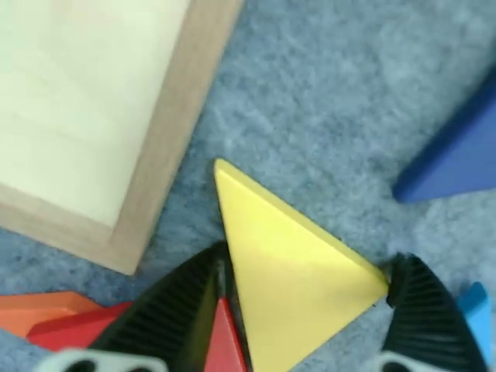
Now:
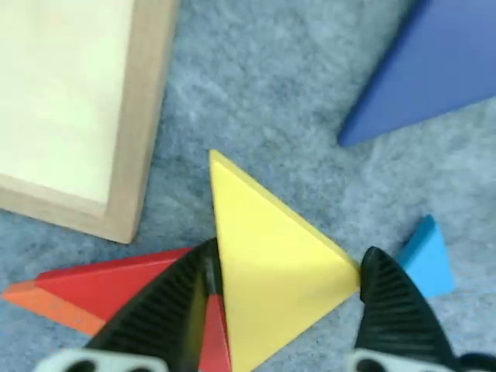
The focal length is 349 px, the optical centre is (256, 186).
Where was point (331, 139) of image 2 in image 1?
[383, 189]
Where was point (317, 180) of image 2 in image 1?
[359, 229]
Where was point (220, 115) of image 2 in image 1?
[260, 147]
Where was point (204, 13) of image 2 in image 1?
[264, 32]
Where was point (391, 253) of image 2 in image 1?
hidden
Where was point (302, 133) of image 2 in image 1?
[351, 179]
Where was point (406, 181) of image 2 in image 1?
[456, 244]
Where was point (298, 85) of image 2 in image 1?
[357, 127]
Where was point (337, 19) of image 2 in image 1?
[419, 60]
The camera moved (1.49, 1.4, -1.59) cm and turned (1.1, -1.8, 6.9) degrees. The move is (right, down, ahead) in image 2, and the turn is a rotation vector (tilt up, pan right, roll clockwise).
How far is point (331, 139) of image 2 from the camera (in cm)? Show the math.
Same point in image 1: (383, 189)
Lens distortion: small
Corrected for the turn = (383, 189) rotated by (-1.1, 1.8, -6.9) degrees = (395, 180)
Disparity in x = 395 - 331 = 64 px
Pixels from centre = 395 - 256 = 139 px
Depth = (focal length * move right - pixels from centre * move ahead) / disparity = (349 * 1.49 - 139 * (-1.59)) / 64 = (520.01 - (-221.01)) / 64 = 741.02 / 64 = 11.6 cm
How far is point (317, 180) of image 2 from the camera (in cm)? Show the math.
Same point in image 1: (359, 229)
Lens distortion: small
Corrected for the turn = (359, 229) rotated by (-1.1, 1.8, -6.9) degrees = (376, 223)
Disparity in x = 376 - 317 = 59 px
Pixels from centre = 376 - 256 = 120 px
Depth = (focal length * move right - pixels from centre * move ahead) / disparity = (349 * 1.49 - 120 * (-1.59)) / 59 = (520.01 - (-190.8)) / 59 = 710.81 / 59 = 12.0 cm
